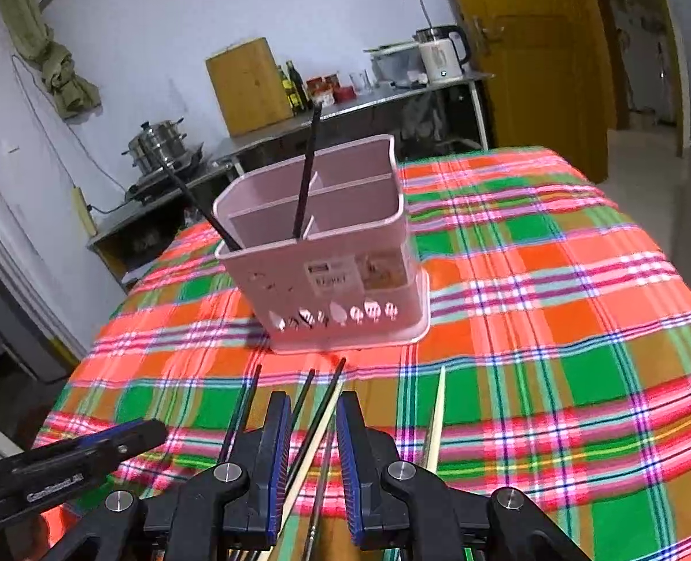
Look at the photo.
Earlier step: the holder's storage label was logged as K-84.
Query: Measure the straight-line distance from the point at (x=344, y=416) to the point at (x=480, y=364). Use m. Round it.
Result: 0.17 m
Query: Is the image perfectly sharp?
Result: No, it's slightly blurry
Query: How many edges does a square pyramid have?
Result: Eight
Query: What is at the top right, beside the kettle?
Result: A wooden door
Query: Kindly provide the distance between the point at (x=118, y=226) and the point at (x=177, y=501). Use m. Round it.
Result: 1.53 m
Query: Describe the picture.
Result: A black gripper reaches toward chopsticks lying on a colorful plaid tablecloth, in front of a pink plastic holder with two dark sticks in it, with a kitchen counter behind.
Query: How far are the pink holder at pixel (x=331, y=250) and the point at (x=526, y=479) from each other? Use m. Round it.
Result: 0.19 m
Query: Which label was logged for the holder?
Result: The holder's storage label was logged as K-84.
